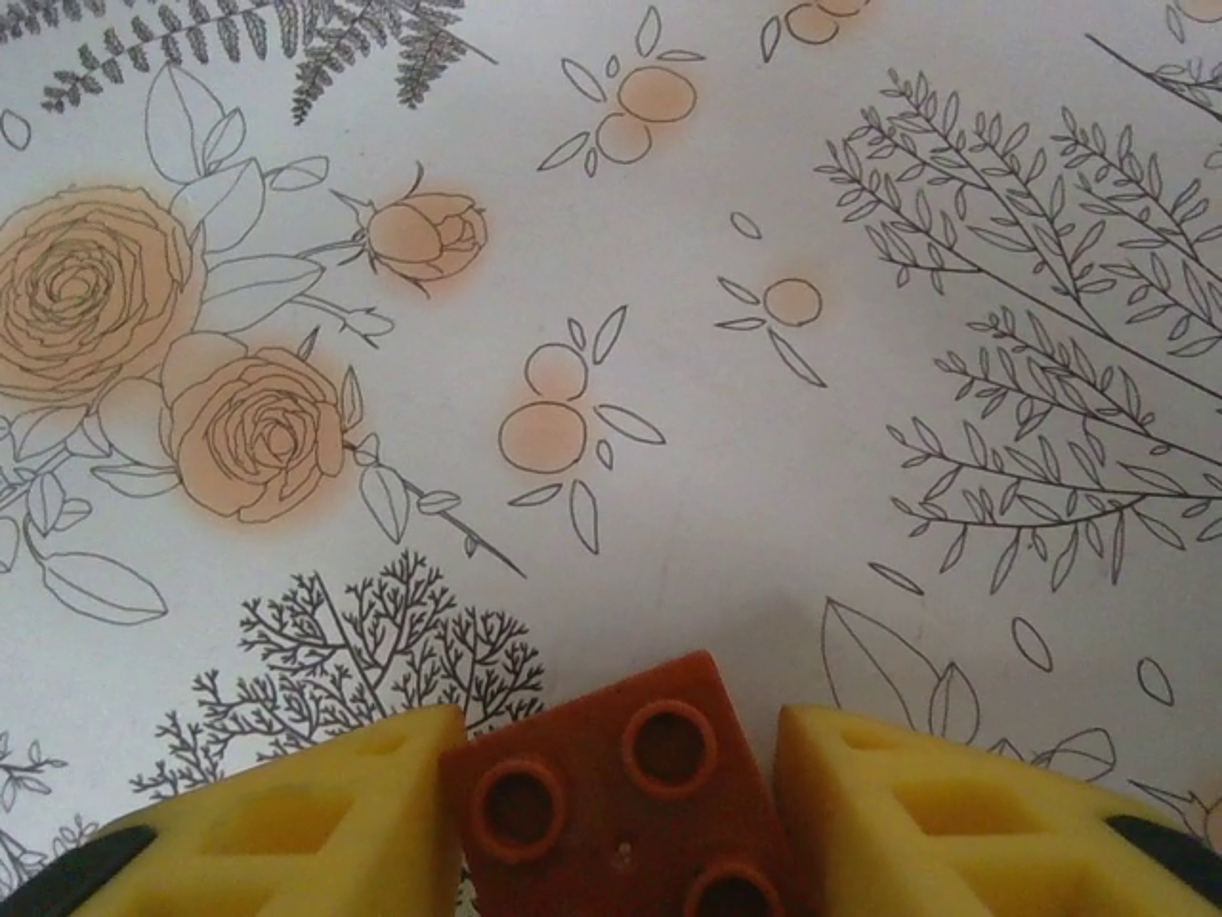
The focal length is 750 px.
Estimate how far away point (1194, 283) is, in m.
0.109
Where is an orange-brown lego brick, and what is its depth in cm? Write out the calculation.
Position in the image: (621, 793)
Opposite edges: (476, 888), (761, 777)
Size in pixels = sqrt((761 - 476)^2 + (888 - 777)^2) = 306 px
Real size ≈ 3.2 cm
Distance from the camera = focal length * real size / size in pixels = 750 * 3.2 / 306 = 7.8 cm
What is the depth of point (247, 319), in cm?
11.6
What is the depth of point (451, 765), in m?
0.078
